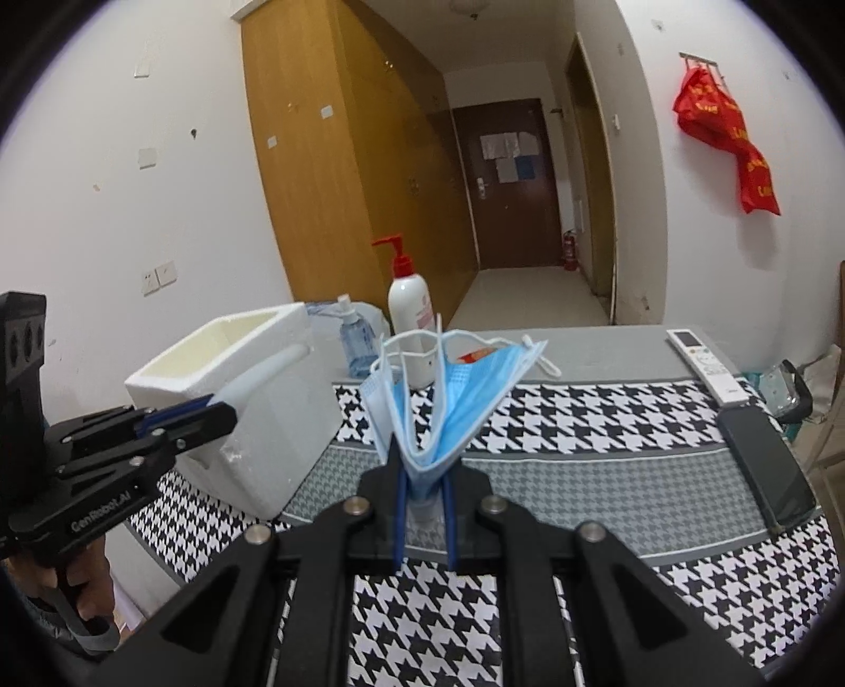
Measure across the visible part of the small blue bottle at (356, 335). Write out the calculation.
Actual span: about 5.0 cm
Edge pixels: (340, 340), (372, 331)
Span in pixels = sqrt((372 - 340)^2 + (340 - 331)^2) = 33 px
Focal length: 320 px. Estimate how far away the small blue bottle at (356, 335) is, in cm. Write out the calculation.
Distance from the camera = focal length * actual span / span in pixels = 320 * 5.0 / 33 = 48.5 cm
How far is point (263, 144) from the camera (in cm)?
128.2
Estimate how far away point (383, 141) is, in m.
1.47
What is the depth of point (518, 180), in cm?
316.8
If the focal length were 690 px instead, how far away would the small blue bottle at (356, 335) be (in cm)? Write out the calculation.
Distance from the camera = focal length * actual span / span in pixels = 690 * 5.0 / 33 = 104.5 cm
